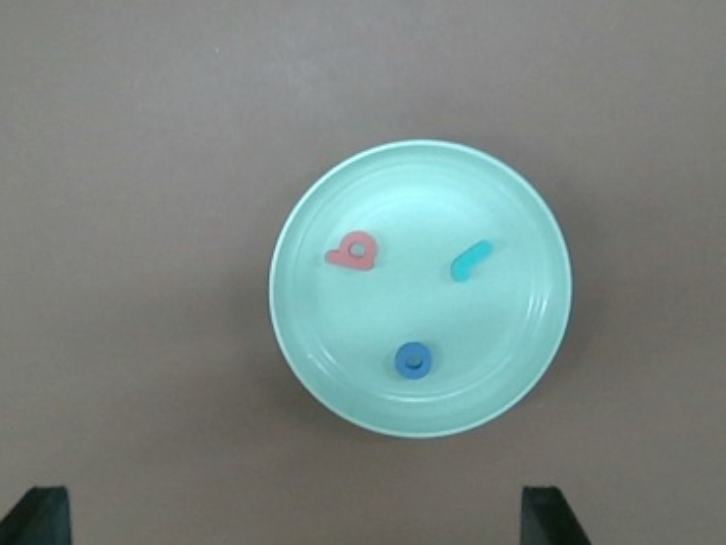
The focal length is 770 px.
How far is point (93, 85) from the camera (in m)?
0.51
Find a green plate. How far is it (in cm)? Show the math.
Pixel: (461, 280)
Endpoints: (270, 288), (569, 288)
Apparent size = 569 - 270 = 299 px
Physical size ~ 19.6 cm
Distance = focal length * physical size / apparent size = 770 * 19.6 / 299 = 50.5 cm
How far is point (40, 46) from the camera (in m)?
0.51
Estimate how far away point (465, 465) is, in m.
0.54
